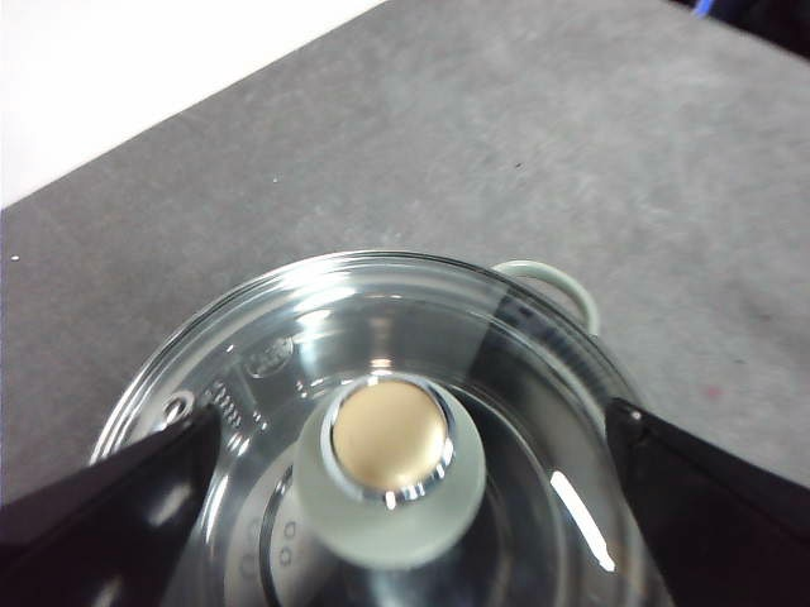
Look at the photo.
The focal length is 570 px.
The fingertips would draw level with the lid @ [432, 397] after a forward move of 6.7 cm.
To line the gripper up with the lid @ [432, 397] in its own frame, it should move 0.6 cm right and 3.2 cm down.
